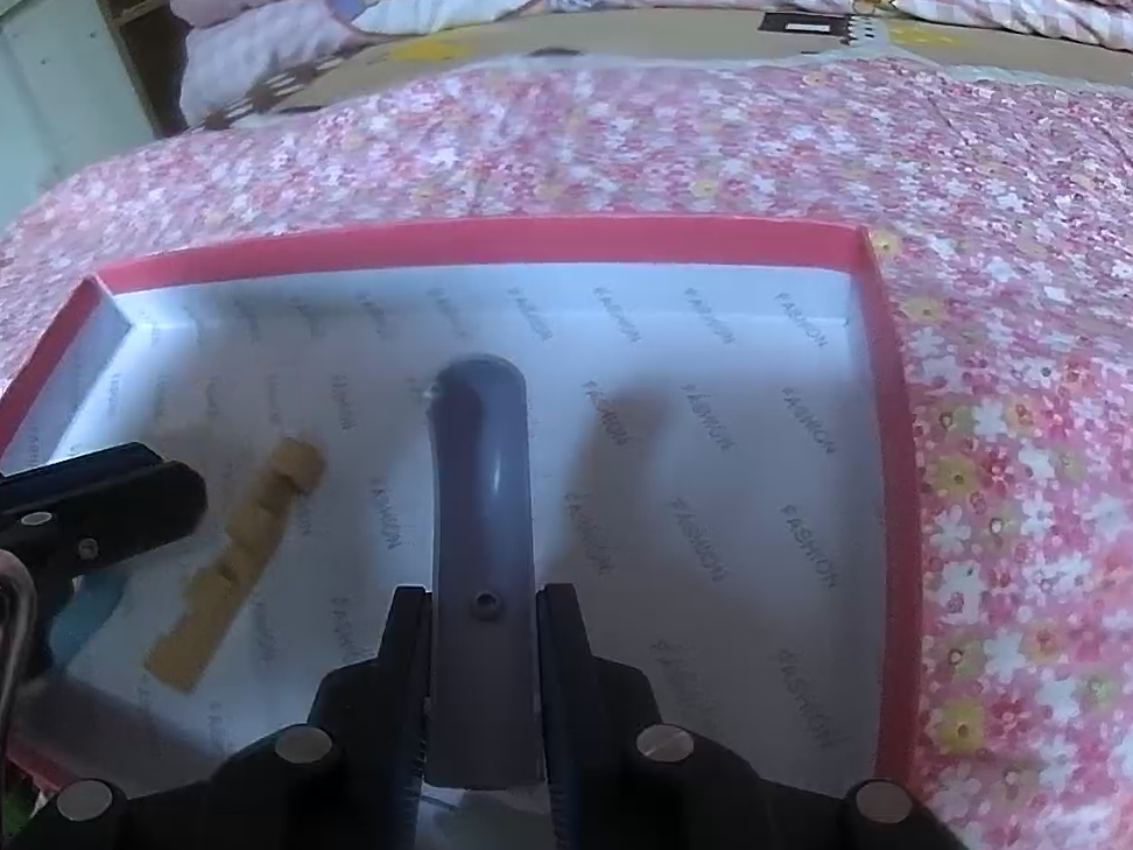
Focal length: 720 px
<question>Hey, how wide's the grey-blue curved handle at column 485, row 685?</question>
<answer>1.7 centimeters</answer>
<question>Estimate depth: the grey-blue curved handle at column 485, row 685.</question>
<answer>10.5 centimeters</answer>
